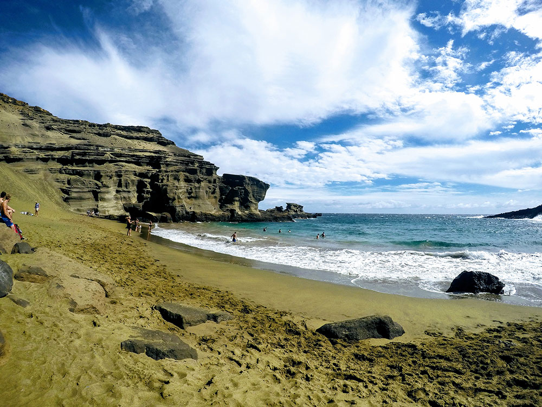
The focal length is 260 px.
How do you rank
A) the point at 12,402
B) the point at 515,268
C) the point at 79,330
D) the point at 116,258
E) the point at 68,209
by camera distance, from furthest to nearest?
the point at 68,209 → the point at 515,268 → the point at 116,258 → the point at 79,330 → the point at 12,402

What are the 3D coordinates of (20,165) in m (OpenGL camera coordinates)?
(-38.12, 5.74, -40.28)

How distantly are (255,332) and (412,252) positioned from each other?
1823 centimetres

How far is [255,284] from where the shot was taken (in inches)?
408

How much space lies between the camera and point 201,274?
1108 centimetres

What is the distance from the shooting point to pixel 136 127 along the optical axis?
7350 centimetres

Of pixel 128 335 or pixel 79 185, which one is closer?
pixel 128 335

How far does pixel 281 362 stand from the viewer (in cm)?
479

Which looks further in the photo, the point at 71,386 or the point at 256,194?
the point at 256,194

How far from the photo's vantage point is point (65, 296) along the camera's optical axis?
5.08 metres

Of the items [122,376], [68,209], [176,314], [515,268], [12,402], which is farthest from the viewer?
[68,209]

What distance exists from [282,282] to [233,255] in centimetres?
764

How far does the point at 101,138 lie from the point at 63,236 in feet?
195

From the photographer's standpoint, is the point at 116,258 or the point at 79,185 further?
the point at 79,185

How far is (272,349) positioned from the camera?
17.3 feet

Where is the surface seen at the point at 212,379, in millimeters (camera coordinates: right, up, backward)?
(-877, -2621, -3939)

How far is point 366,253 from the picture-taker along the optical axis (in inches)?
782

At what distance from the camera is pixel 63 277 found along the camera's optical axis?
18.4ft

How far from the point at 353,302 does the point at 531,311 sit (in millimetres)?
5679

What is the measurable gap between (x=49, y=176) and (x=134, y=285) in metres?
46.2

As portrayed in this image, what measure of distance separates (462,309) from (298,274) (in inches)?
264

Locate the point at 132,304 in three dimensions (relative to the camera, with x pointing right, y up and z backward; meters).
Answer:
(-3.14, -2.28, -5.99)

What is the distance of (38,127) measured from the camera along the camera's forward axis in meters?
52.6
